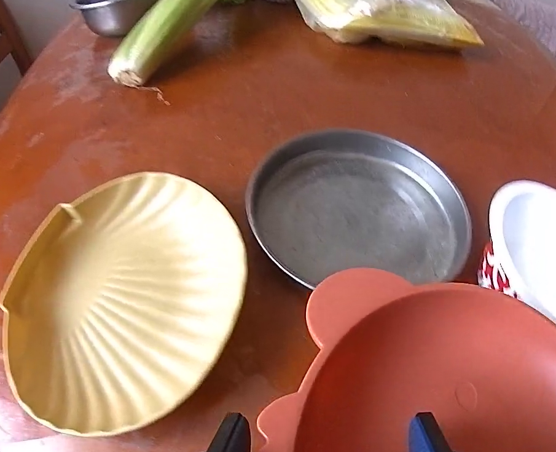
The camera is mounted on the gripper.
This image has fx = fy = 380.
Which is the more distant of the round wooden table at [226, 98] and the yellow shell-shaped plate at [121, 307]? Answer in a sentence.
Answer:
It's the round wooden table.
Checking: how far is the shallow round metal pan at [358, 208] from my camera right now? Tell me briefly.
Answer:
About 245 millimetres.
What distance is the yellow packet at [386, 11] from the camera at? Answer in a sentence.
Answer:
Its depth is about 357 millimetres.
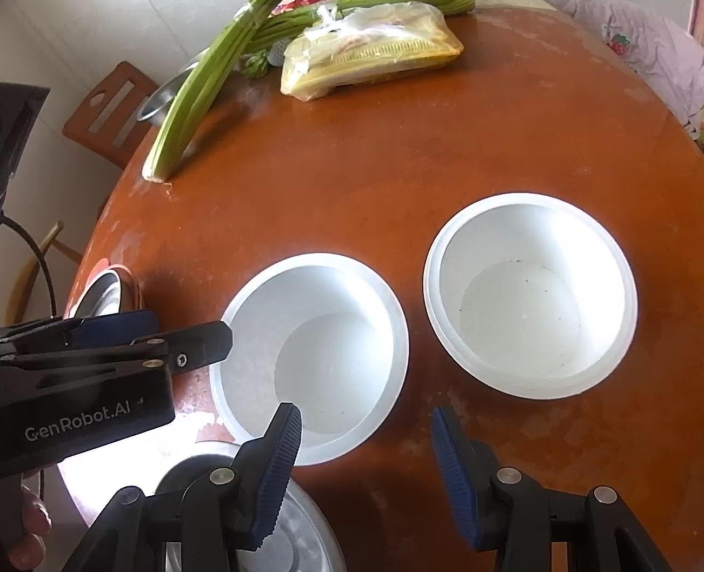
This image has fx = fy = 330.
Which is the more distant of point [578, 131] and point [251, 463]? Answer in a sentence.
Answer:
It's point [578, 131].
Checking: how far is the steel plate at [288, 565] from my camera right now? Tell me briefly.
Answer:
About 151 millimetres.
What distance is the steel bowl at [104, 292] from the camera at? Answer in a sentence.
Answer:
Its depth is about 283 millimetres.
